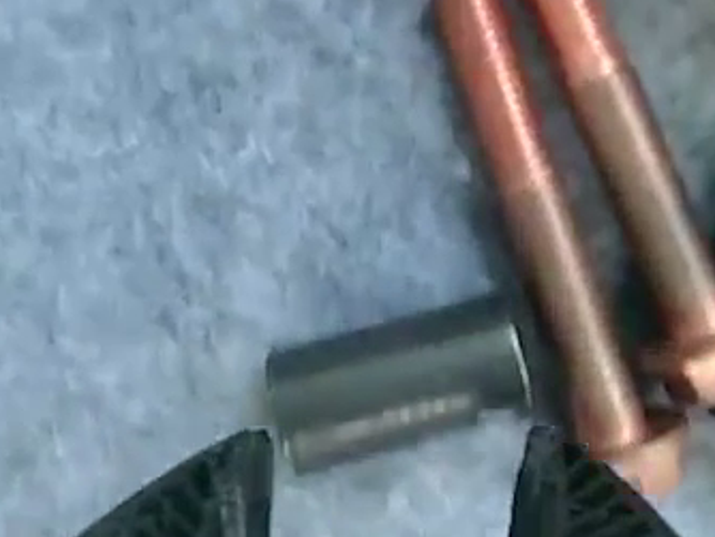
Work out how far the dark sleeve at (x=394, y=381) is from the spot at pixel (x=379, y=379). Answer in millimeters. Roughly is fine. about 2 mm
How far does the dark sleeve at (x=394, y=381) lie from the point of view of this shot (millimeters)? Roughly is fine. about 135 mm
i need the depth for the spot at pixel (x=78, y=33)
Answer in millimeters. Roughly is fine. about 140 mm
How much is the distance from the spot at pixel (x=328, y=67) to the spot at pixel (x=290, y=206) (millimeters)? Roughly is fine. about 21 mm
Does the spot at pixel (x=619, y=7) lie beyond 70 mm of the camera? yes
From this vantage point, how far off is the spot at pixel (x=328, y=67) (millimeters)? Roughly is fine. about 139 mm
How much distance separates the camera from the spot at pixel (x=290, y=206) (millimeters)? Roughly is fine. about 142 mm
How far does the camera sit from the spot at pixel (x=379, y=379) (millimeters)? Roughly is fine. about 135 mm
